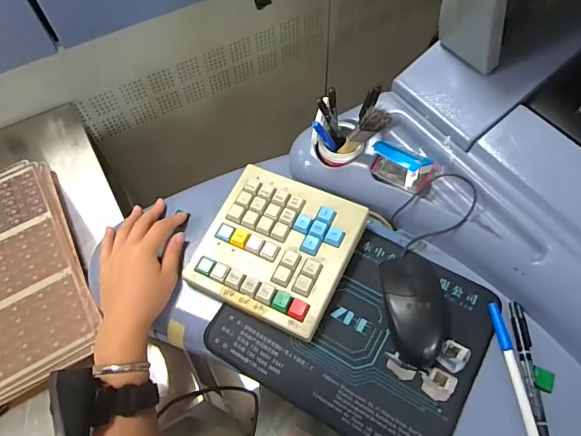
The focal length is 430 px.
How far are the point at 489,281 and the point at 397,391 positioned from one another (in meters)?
0.157

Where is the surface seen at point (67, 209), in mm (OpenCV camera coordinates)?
(-345, -14, 659)

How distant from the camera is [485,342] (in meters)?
0.428

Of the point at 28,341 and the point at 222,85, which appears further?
the point at 222,85

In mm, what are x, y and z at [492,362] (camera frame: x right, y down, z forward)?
(200, 143, 419)

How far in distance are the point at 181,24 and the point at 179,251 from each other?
50.5 cm

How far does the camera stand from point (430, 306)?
1.374ft

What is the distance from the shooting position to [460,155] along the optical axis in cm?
46.7

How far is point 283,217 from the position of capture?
48.1cm

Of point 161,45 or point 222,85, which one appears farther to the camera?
point 222,85

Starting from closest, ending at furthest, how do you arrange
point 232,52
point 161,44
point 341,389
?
point 341,389 < point 161,44 < point 232,52

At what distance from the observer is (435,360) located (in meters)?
0.423

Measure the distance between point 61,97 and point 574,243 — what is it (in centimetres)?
84.3

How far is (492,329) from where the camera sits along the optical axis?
43.4cm

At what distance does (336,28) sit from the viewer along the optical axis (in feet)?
3.318

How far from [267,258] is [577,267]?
0.997ft

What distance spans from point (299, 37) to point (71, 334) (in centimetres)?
76.9

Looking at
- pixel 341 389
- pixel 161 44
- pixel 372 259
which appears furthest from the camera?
pixel 161 44

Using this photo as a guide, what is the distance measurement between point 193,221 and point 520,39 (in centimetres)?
43.1

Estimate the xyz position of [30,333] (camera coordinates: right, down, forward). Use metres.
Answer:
(-0.337, 0.150, 0.552)

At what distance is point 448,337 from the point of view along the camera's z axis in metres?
0.436

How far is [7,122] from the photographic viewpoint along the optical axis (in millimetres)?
779
